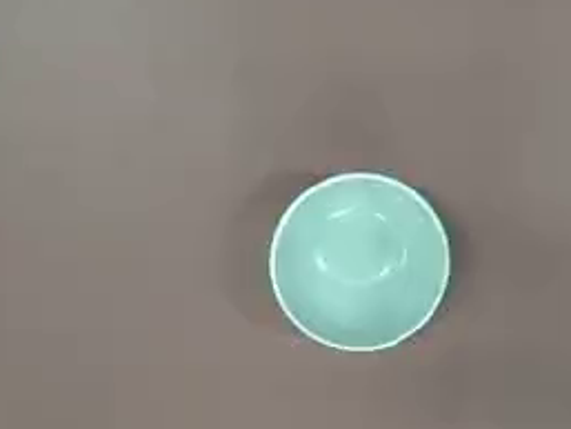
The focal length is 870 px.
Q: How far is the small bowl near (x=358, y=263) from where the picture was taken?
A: I'd say 24 inches.
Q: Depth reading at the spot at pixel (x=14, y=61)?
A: Somewhere near 24 inches.
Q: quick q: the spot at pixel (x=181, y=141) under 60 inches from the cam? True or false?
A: True.
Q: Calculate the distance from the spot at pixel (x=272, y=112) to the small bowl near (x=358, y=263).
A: About 5 inches, straight-line.
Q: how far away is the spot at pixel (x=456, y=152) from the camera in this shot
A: Its depth is about 24 inches.
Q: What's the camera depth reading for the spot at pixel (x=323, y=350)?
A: Maybe 25 inches.
